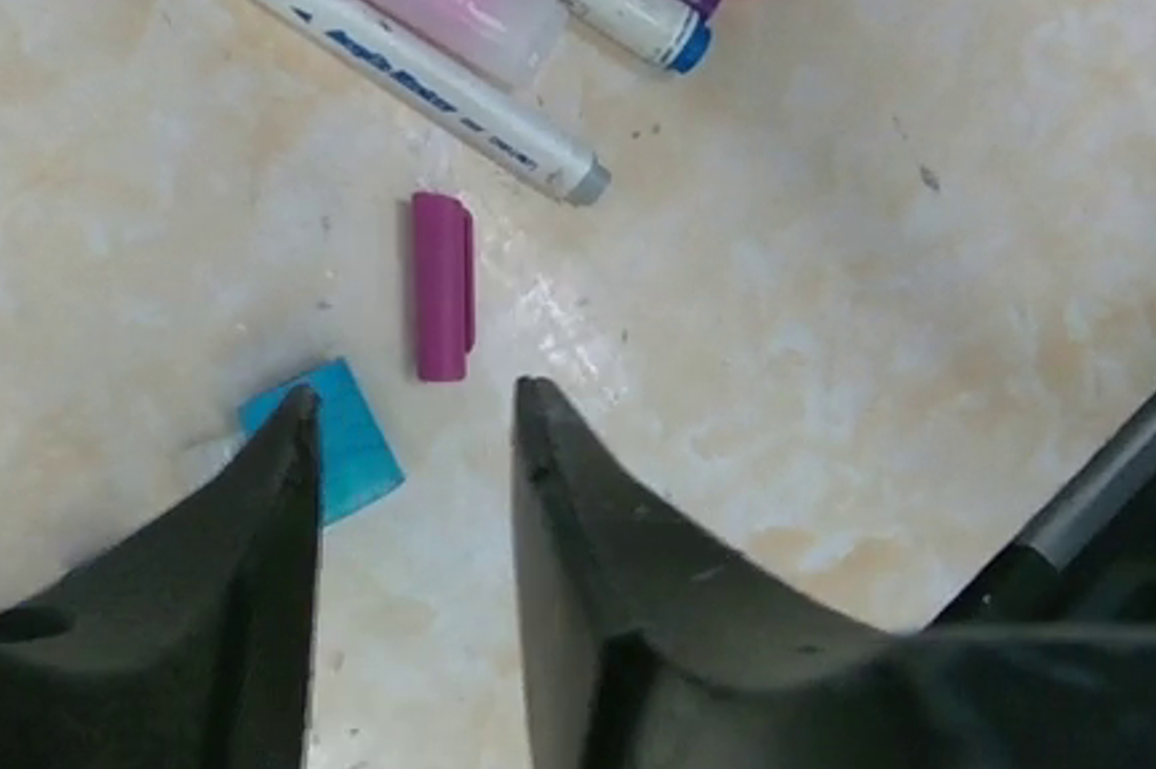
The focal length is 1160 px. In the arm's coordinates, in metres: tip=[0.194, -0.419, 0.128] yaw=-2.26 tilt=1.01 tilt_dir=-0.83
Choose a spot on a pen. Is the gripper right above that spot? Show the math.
Pen: at (308, 4)
Spot straight below the gripper: (314, 408)
Gap right in the picture ≈ -0.004 m
Gap up in the picture ≈ 0.088 m
Picture right, in the arm's axes = (cos(yaw), sin(yaw)) = (cos(-2.26), sin(-2.26)) = (-0.636, -0.772)
Picture up, in the arm's axes = (-sin(yaw), cos(yaw)) = (0.772, -0.636)
Move = gap right * picture right + gap up * picture up = -0.004 * (-0.636, -0.772) + 0.088 * (0.772, -0.636) = (0.070, -0.053) m
Goal = tip + move = (0.194, -0.419) + (0.070, -0.053) = (0.264, -0.472) m
Distance to move = sqrt(0.070^2 + (-0.053)^2) = 0.088 m
Lined up (within 0.02 m)? 0.088 >= 0.02, so no
